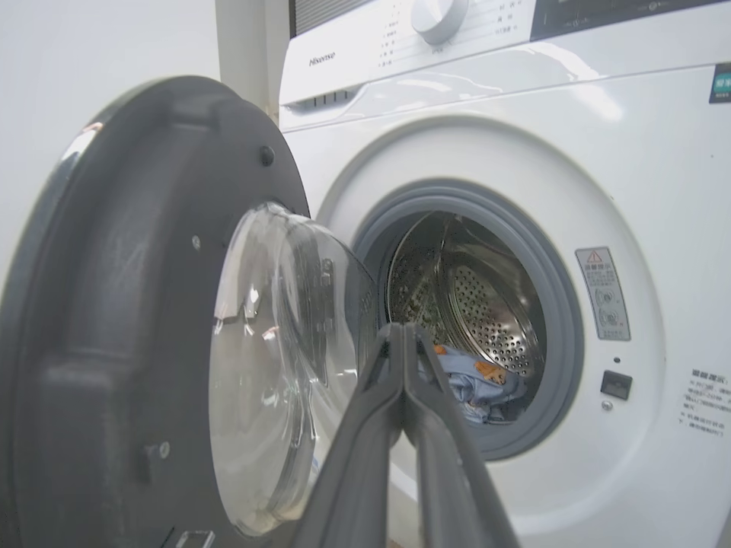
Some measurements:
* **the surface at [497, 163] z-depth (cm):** 36.7
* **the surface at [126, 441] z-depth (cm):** 14.9
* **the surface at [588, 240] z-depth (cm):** 31.7
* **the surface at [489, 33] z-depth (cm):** 34.8
